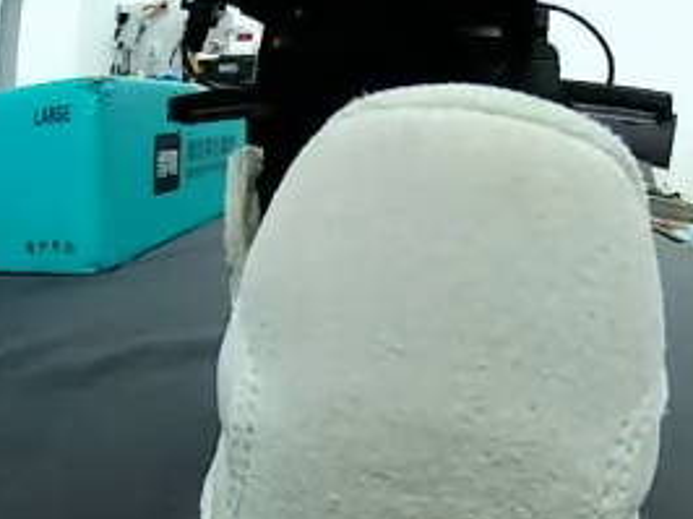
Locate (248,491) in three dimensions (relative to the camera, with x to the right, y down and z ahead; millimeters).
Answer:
(-13, 30, 66)

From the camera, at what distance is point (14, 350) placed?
0.877ft

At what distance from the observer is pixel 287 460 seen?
2.59 inches

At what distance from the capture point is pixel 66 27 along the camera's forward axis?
3.14 metres

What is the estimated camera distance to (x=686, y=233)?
6.263 ft

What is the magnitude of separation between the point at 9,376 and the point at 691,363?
395mm

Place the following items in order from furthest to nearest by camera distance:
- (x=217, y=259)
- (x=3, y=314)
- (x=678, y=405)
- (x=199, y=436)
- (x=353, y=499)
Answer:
(x=217, y=259) → (x=3, y=314) → (x=678, y=405) → (x=199, y=436) → (x=353, y=499)

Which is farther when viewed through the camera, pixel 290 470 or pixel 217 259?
pixel 217 259

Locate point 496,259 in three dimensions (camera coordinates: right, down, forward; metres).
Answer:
(0.018, 0.000, 0.067)

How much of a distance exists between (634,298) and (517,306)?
16 mm

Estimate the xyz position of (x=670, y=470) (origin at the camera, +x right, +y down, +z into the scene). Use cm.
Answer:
(13.2, 8.1, 18.3)

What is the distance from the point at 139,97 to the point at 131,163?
0.06m

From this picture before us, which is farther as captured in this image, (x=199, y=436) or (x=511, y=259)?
(x=199, y=436)

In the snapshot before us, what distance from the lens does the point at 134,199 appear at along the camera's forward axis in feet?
1.48

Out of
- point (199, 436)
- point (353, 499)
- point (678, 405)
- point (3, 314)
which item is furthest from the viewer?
point (3, 314)

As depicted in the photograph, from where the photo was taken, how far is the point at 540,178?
0.07m

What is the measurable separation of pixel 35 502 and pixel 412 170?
0.17 m

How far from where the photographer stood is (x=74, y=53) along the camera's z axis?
129.30 inches

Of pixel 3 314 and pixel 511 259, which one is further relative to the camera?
pixel 3 314

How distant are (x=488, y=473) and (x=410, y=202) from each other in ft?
0.12

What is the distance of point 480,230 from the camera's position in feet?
0.22

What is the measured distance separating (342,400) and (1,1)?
3784mm

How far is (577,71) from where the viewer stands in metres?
2.90
